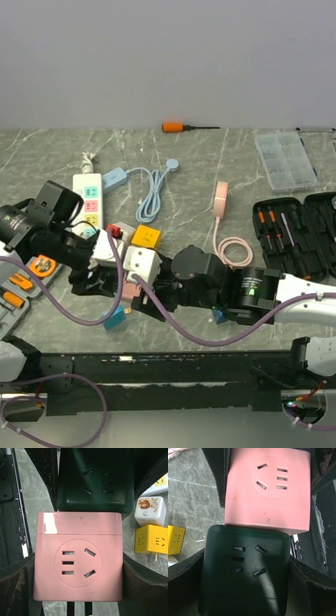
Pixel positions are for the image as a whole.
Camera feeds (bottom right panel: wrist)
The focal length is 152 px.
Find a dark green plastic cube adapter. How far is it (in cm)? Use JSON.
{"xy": [244, 577], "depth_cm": 9.4}
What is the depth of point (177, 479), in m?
0.36
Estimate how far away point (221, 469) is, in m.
0.10
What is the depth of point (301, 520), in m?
0.10
